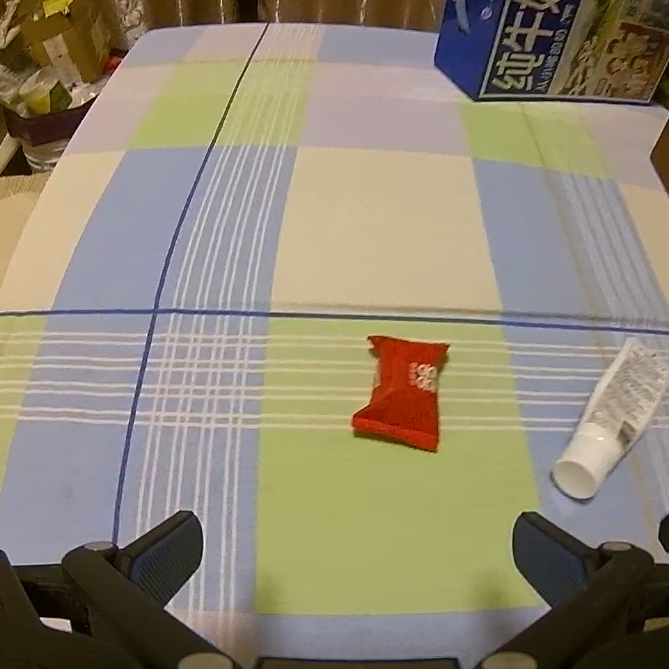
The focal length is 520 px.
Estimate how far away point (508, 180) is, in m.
0.397
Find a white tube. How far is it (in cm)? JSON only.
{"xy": [624, 400], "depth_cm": 29.2}
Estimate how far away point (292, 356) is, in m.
0.297
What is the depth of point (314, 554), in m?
0.242
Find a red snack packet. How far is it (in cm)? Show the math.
Location: (399, 410)
Endpoints: (394, 439), (407, 340)
Span in pixels = sqrt((407 - 394)^2 + (439 - 340)^2) = 100 px
Real span ≈ 5.5 cm
Distance from the camera = focal length * real span / span in pixels = 520 * 5.5 / 100 = 28.6 cm
